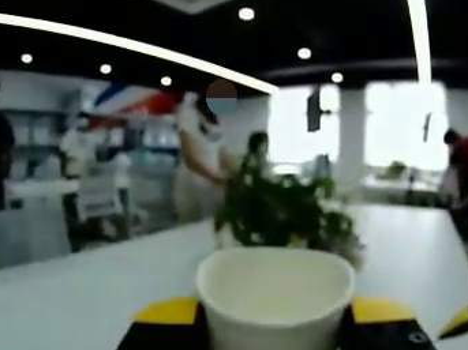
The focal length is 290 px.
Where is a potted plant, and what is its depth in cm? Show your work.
Location: (270, 210)
Endpoints: (226, 199), (352, 221)
Size in the image = √((352 - 226)² + (221 - 199)²) = 128 px
Real size ≈ 38.7 cm
Depth = focal length · real size / size in the image = 290 · 38.7 / 128 = 87.7 cm
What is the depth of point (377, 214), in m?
1.67
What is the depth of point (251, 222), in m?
0.86
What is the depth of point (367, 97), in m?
5.68
